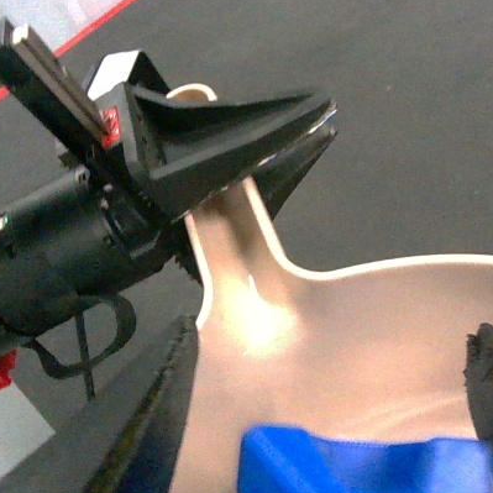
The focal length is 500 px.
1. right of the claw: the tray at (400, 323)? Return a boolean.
true
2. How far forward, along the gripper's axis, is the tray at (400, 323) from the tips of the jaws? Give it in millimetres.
Something like 56 mm.
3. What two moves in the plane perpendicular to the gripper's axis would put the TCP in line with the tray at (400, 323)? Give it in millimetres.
The gripper should go 29 mm right and 47 mm down.
